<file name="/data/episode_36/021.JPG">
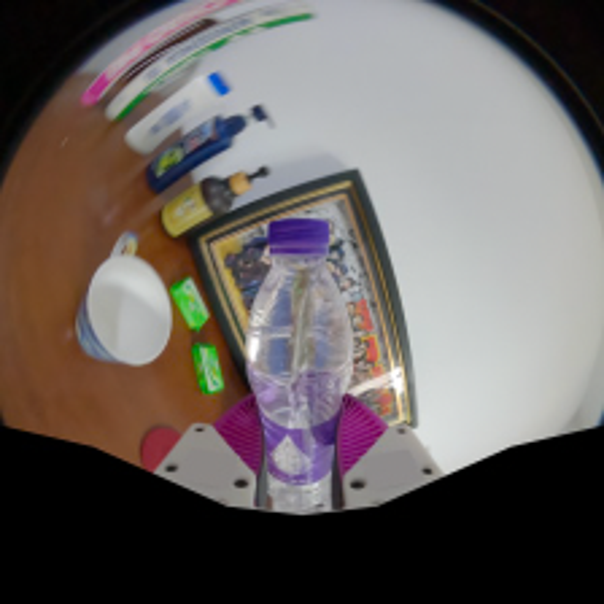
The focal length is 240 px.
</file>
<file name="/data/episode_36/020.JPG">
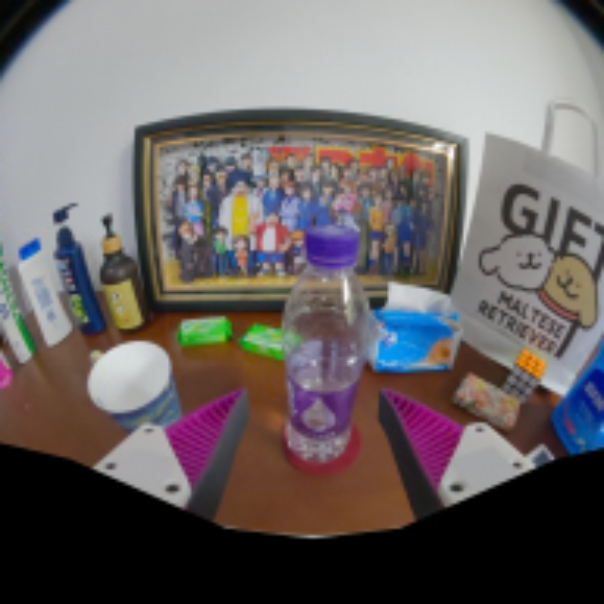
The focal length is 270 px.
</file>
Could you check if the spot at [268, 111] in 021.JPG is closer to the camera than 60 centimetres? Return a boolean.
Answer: true
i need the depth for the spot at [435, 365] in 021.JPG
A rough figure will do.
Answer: 51 centimetres
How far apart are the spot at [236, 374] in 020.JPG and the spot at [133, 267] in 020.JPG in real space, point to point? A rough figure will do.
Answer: 24 centimetres
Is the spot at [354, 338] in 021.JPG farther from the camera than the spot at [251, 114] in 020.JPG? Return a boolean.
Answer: true
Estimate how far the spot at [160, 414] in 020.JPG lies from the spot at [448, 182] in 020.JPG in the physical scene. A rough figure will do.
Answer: 57 centimetres
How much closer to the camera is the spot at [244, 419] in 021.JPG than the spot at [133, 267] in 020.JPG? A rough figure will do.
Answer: 28 centimetres
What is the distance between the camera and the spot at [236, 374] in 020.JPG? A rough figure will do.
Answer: 36 centimetres
